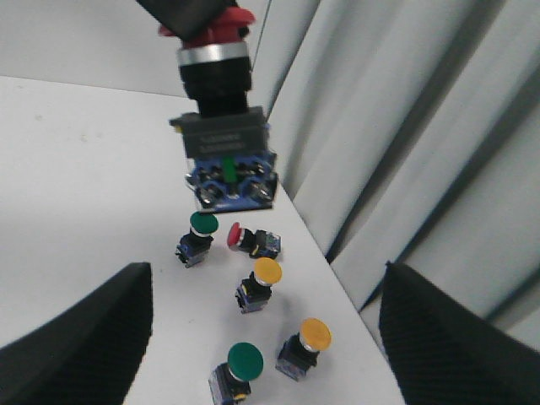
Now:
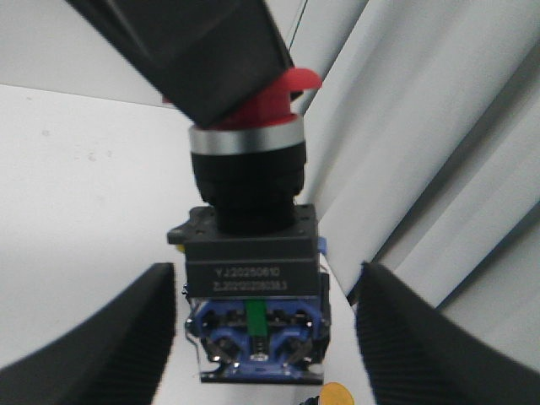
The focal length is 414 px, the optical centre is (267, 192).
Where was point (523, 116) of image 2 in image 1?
[459, 79]
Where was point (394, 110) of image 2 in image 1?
[356, 83]
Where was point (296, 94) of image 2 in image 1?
[242, 31]
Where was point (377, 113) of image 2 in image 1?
[343, 88]
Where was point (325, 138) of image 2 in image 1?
[298, 114]
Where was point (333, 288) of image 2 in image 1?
[310, 249]
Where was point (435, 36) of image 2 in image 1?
[388, 15]
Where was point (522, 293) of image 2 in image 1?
[464, 230]
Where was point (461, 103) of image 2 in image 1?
[410, 72]
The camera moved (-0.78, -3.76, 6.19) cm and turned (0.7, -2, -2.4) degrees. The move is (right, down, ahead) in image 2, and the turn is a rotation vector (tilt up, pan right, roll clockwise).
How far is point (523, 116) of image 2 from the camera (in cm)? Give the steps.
In image 1: (459, 79)
Lens distortion: small
Without the rotation = (459, 79) rotated by (-0.7, 2, 2.4) degrees = (481, 91)
Disparity in x = 481 - 523 = -42 px
Pixels from centre = 481 - 267 = 214 px
Depth = (focal length * move right - pixels from centre * move ahead) / disparity = (414 * (-0.78) - 214 * 6.19) / (-42) = (-322.92 - 1324.66) / (-42) = -1647.58 / (-42) = 39.2 cm
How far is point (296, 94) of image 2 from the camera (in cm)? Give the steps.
In image 1: (242, 31)
Lens distortion: small
Without the rotation = (242, 31) rotated by (-0.7, 2, 2.4) degrees = (263, 36)
Disparity in y = 36 - 94 = -58 px
Pixels from centre = 36 - 192 = -156 px
Depth = (focal length * move down - pixels from centre * move ahead) / disparity = (414 * (-3.76) - (-156) * 6.19) / (-58) = (-1556.64 - (-965.64)) / (-58) = -591 / (-58) = 10.2 cm
